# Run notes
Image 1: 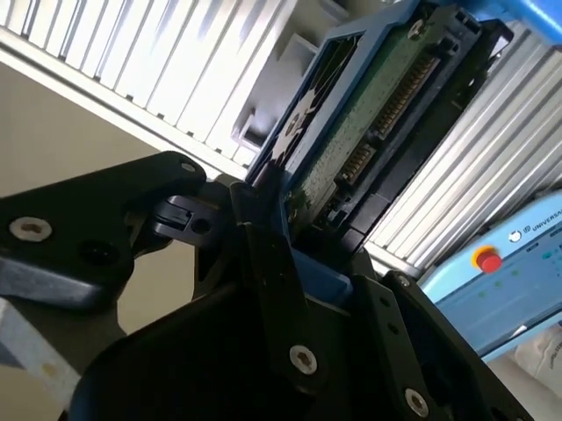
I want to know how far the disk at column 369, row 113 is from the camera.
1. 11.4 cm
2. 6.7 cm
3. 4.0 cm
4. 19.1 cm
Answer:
1.
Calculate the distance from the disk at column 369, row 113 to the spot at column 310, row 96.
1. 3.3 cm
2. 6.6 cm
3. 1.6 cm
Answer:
2.
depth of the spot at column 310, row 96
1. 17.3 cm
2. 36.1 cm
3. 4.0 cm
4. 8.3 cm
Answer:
1.
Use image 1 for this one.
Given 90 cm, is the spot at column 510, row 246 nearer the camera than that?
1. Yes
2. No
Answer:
1.
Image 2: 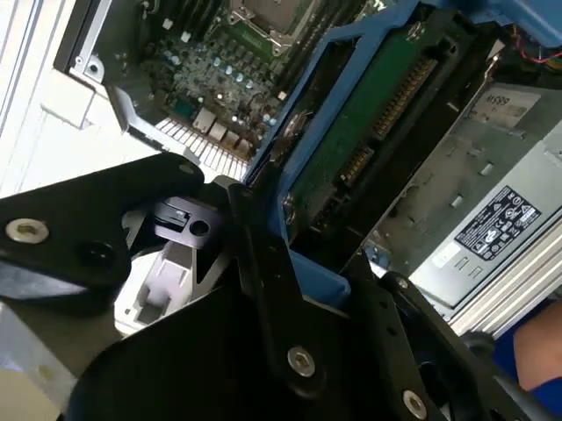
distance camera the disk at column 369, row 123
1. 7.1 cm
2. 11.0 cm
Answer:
2.
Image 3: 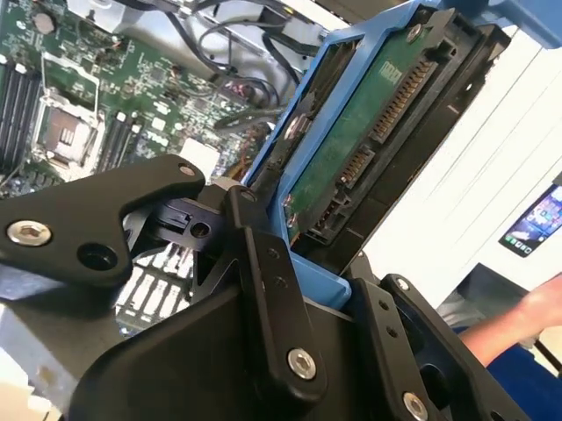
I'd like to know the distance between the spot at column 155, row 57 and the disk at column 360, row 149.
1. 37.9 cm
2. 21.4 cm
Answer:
1.
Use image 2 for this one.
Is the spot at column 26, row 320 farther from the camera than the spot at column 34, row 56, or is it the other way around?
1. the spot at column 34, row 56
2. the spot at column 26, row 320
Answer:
1.
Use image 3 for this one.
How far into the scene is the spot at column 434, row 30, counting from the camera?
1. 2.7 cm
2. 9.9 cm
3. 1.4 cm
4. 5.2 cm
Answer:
2.
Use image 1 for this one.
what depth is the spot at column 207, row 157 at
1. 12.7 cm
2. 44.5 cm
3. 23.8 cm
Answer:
2.
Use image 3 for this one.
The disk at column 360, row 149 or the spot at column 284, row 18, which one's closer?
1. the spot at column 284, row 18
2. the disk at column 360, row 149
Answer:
2.
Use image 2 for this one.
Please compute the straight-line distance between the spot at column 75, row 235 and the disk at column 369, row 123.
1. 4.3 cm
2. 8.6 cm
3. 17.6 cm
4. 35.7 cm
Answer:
2.
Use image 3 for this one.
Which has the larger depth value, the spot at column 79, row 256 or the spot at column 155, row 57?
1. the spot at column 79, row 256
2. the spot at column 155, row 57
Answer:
2.
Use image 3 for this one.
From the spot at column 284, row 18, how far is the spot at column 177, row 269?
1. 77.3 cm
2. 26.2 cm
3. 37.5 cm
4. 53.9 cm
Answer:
3.
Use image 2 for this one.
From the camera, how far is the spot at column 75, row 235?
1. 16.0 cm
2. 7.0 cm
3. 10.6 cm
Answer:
2.
